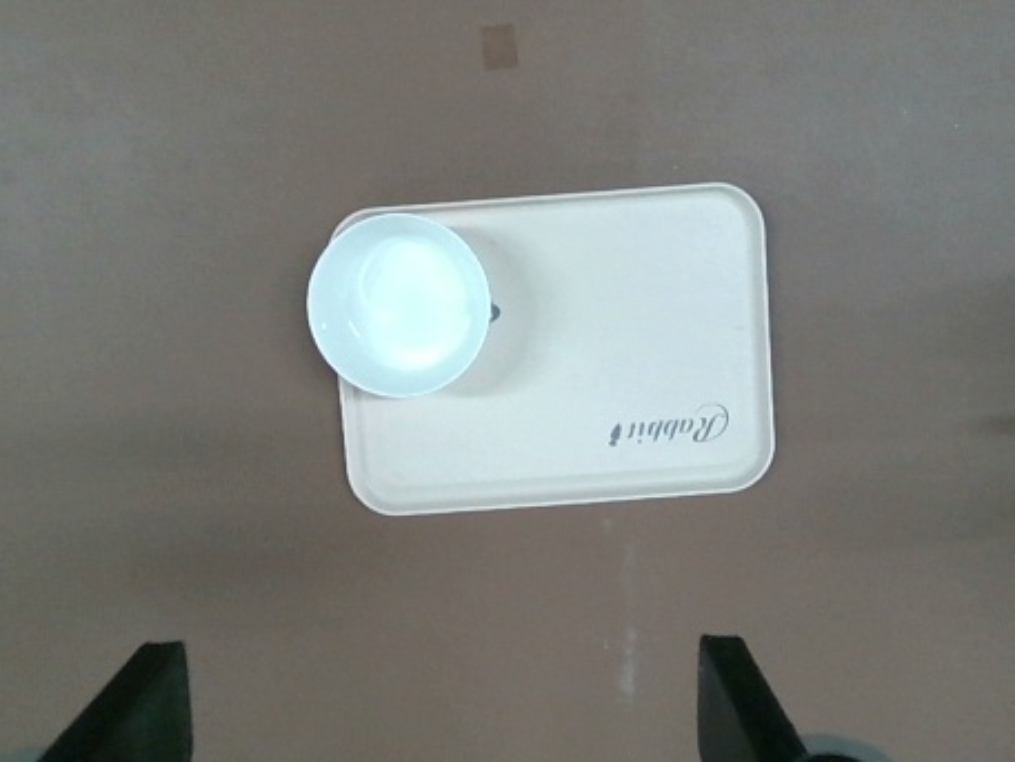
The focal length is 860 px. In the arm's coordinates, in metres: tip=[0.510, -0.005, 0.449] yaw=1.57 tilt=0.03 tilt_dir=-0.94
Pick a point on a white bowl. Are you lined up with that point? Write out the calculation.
White bowl: at (398, 292)
Going straight down, the gripper lands at: (503, 350)
Gap right in the image ~ -0.070 m
Gap up in the image ~ 0.044 m
Image right, in the arm's axes = (cos(yaw), sin(yaw)) = (cos(1.57), sin(1.57)) = (0.001, 1.000)
Image up, in the arm's axes = (-sin(yaw), cos(yaw)) = (-1.000, 0.001)
Move = gap right * image right + gap up * image up = -0.070 * (0.001, 1.000) + 0.044 * (-1.000, 0.001) = (-0.044, -0.070) m
Goal = tip + move = (0.510, -0.005) + (-0.044, -0.070) = (0.466, -0.075) m
Distance to move = sqrt((-0.044)**2 + (-0.070)**2) = 0.083 m
Lined up (within 0.02 m)? 0.083 >= 0.02, so no
